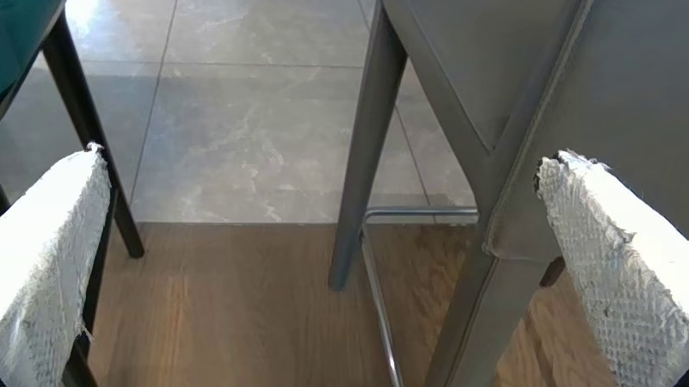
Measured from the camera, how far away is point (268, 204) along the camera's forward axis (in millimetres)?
1111

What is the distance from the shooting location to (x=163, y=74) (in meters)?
1.41

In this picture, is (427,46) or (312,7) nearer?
(427,46)

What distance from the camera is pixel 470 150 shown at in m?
0.38

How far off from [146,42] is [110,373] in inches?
40.10

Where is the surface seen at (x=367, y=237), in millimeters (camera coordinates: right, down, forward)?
(41, 83, 1059)

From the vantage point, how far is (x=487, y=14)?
0.51 metres

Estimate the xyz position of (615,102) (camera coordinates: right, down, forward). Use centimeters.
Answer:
(12.7, -4.3, 28.0)

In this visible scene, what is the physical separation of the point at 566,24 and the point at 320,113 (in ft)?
3.66

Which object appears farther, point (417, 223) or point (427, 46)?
point (417, 223)

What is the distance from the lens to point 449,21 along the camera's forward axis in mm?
492

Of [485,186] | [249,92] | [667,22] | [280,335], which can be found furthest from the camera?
[249,92]

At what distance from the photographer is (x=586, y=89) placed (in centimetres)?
27.4

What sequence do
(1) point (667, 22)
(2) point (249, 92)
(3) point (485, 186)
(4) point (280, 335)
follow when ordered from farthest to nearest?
(2) point (249, 92) → (4) point (280, 335) → (3) point (485, 186) → (1) point (667, 22)

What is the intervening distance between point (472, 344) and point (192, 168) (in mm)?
878

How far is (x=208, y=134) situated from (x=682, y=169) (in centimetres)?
106.3

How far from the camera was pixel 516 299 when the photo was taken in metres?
0.38

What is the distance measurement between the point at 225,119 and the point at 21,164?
45.7 centimetres

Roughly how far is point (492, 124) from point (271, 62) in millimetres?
1219

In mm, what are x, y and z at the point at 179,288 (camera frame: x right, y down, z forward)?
(-282, 163, 930)

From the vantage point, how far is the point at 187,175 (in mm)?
1140

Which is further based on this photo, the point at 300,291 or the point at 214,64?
the point at 214,64

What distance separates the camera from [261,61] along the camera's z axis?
151.7 centimetres
